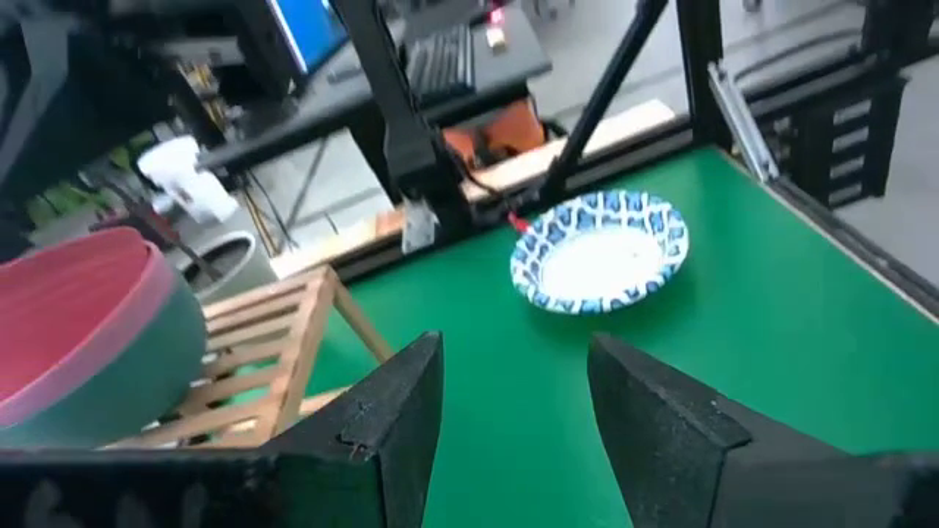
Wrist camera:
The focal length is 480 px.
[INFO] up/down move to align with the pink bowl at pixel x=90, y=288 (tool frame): Down: 7 cm.
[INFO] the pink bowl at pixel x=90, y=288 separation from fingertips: 36 cm.
